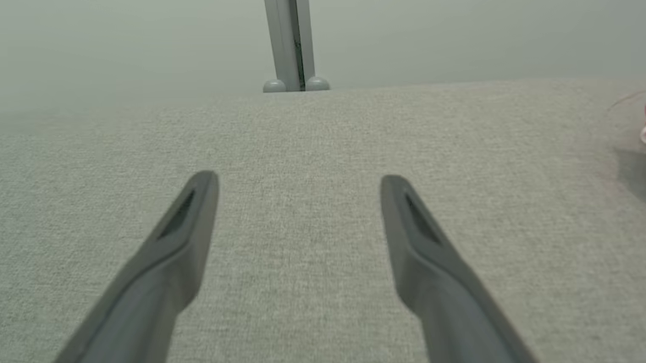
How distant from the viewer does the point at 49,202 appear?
0.260 meters

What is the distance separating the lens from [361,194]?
24.5cm

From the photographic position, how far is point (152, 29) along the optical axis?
2.062ft

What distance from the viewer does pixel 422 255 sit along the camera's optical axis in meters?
0.083

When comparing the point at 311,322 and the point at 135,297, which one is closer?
the point at 135,297

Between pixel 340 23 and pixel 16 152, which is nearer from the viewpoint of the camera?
pixel 16 152

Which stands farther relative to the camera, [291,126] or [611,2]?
[611,2]

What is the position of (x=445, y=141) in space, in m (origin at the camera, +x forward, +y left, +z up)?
(0.285, -0.083, 0.028)

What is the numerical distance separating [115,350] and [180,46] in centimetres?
66.0

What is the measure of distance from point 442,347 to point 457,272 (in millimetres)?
14

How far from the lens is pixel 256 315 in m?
0.185

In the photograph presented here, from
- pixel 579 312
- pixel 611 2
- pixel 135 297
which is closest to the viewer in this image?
pixel 135 297

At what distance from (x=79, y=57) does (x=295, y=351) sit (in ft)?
2.277

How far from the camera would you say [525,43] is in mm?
605

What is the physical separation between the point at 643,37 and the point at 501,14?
20.2 cm

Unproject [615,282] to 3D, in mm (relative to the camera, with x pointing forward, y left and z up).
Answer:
(190, -131, -45)

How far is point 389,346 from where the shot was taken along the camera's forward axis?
0.563 feet

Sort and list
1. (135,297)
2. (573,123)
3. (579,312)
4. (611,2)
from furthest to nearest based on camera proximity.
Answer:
1. (611,2)
2. (573,123)
3. (579,312)
4. (135,297)

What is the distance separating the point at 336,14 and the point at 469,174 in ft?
1.409

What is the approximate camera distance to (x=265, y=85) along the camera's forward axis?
67.7 centimetres

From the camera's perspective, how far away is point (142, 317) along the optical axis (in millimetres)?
69

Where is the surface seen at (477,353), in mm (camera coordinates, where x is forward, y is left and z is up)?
(66, -24, -26)

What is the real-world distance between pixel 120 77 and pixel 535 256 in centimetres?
69.1
